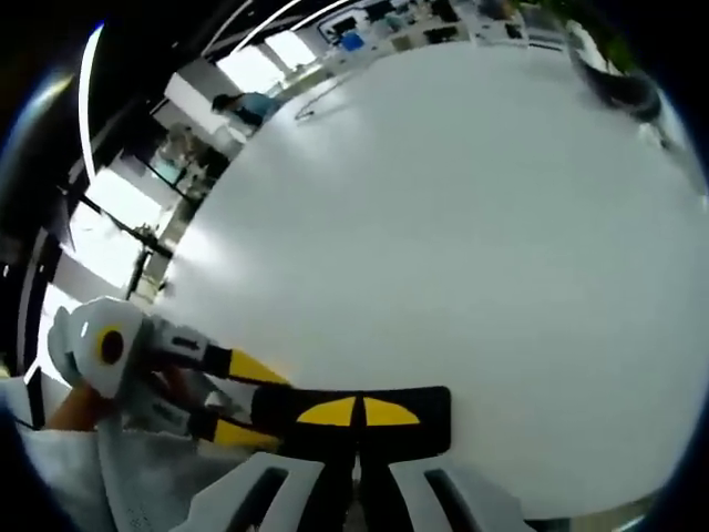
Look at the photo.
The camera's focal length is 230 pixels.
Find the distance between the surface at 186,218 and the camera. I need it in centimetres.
167.5
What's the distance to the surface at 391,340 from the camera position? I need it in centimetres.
14.8
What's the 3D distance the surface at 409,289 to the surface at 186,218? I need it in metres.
2.294
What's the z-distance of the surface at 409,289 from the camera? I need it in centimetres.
15.7
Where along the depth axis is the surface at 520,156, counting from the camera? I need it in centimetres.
15.0
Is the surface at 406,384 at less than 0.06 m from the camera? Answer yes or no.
no
